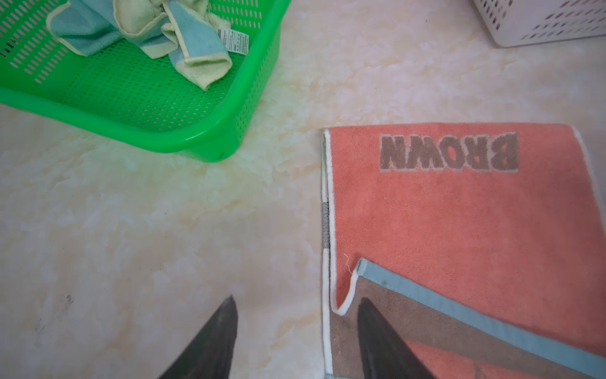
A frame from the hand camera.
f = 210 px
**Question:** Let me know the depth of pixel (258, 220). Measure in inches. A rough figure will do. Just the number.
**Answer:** 9

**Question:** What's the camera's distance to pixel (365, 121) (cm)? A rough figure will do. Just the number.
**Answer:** 26

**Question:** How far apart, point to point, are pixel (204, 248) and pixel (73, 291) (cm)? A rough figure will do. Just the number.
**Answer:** 14

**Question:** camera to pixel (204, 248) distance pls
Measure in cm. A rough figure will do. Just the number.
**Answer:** 23

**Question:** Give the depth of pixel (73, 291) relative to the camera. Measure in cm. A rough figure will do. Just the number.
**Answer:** 22

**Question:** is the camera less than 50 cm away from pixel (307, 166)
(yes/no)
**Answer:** yes

